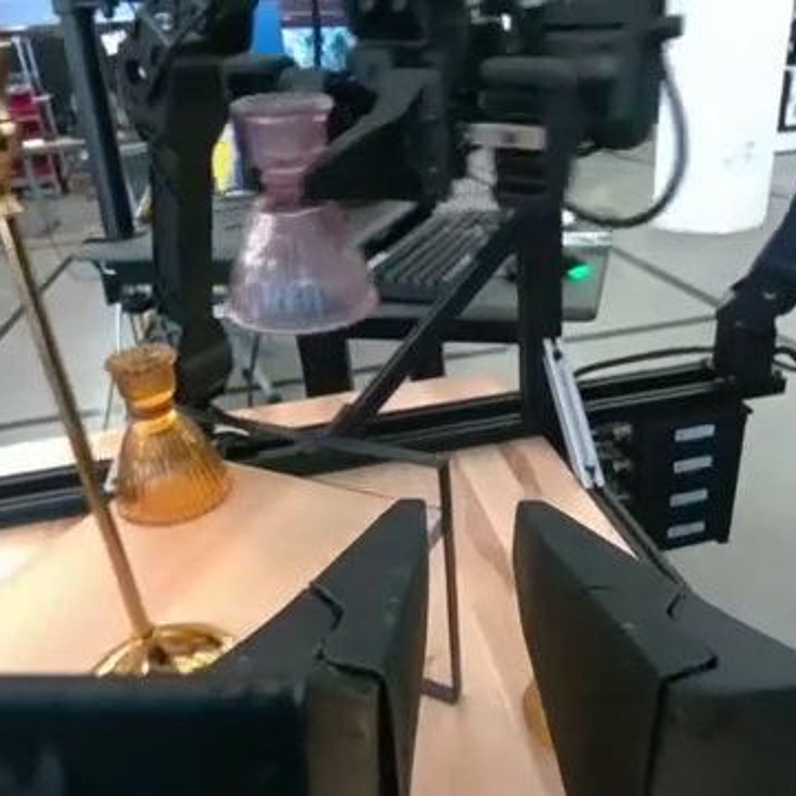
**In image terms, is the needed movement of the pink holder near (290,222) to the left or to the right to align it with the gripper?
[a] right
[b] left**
[a]

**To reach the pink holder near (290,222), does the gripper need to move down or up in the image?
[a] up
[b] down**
[a]

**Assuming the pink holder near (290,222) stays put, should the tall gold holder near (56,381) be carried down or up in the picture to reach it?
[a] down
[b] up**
[b]

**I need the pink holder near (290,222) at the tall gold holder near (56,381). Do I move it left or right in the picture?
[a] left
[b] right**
[a]

